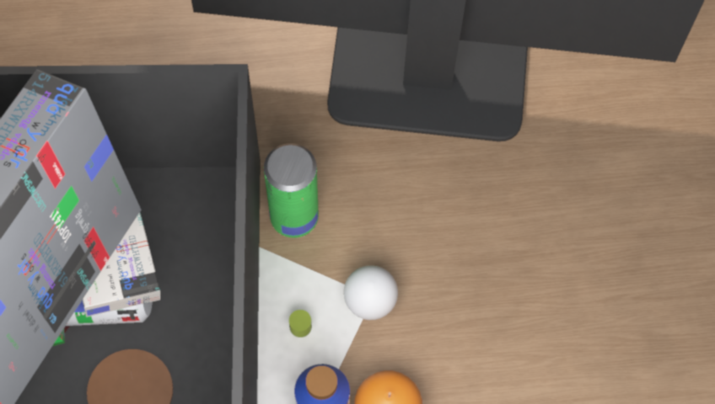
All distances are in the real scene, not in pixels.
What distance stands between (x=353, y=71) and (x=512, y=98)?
18.1 cm

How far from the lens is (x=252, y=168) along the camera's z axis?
4.397 ft

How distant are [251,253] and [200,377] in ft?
0.532

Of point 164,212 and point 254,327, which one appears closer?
point 254,327

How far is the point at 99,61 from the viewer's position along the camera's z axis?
153.5cm

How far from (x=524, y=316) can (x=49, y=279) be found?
1.656 ft

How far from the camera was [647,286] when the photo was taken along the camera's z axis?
1.435 meters

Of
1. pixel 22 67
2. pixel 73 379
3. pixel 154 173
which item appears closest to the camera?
pixel 22 67

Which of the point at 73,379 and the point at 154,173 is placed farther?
the point at 154,173

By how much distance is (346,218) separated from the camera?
146.2 centimetres

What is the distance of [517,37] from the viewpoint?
4.738 ft

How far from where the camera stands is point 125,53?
153.9cm

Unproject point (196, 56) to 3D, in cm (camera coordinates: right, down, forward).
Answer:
(-18.4, -16.7, 153.9)

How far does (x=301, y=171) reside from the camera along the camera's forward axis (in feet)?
4.384

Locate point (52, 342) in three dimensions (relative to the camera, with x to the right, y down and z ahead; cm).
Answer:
(-28.5, 13.1, 125.5)

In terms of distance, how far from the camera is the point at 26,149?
43.80 inches

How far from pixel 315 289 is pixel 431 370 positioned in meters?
0.150

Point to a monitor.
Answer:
[479,70]

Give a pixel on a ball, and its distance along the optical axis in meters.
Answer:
[370, 292], 1.370 meters
